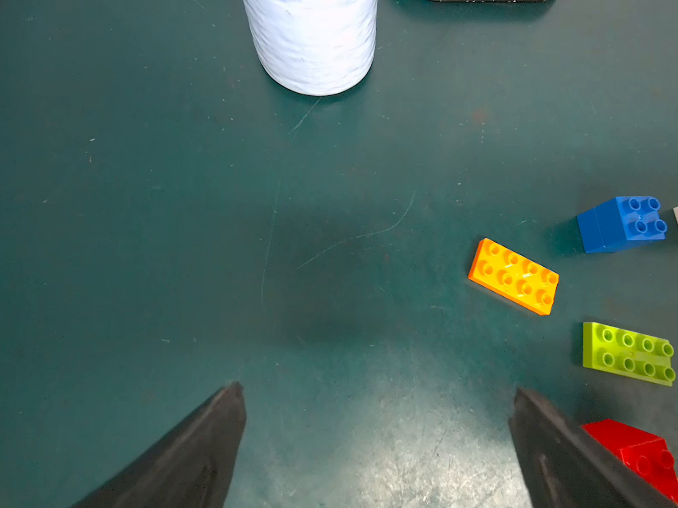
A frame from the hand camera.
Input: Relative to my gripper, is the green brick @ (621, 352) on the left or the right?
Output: right
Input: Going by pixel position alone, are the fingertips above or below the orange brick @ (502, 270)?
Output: below
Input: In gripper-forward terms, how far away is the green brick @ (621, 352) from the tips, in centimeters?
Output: 9.1 cm
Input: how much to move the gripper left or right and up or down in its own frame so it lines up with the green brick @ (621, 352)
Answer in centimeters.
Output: 17.8 cm right; 7.1 cm down
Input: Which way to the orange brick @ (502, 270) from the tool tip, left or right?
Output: right
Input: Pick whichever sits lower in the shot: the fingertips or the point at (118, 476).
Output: the point at (118, 476)
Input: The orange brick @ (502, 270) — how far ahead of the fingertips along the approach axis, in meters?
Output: 0.122 m
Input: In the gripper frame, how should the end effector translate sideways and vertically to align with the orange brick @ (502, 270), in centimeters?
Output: 9.3 cm right; 2.4 cm down
